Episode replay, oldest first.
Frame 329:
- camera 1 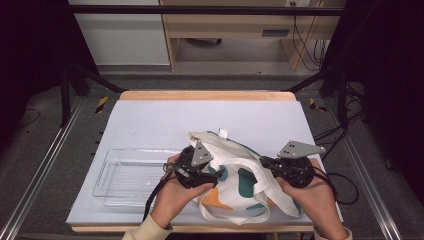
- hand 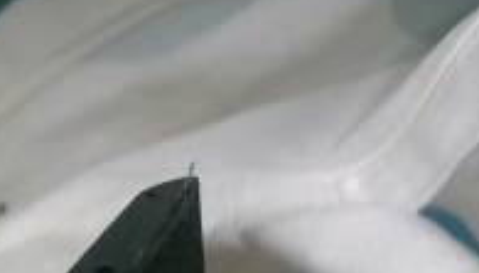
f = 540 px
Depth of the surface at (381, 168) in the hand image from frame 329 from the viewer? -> around 4.8 inches
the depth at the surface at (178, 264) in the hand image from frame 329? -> around 3.4 inches
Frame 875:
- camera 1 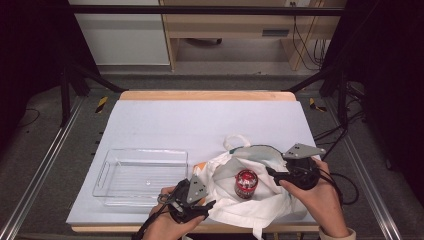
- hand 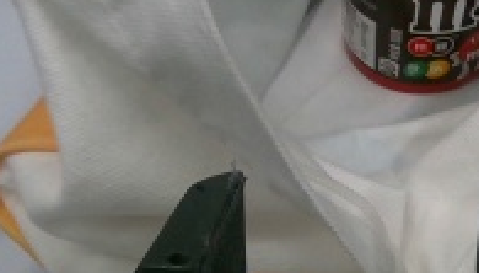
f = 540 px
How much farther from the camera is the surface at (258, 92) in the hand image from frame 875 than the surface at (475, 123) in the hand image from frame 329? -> 4.3 inches
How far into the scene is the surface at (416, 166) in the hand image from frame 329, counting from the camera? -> around 4.7 inches
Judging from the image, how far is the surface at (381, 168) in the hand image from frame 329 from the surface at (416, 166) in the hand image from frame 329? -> around 0.3 inches
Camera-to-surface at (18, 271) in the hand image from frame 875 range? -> around 7.9 inches
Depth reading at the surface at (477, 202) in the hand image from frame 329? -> around 7.6 inches
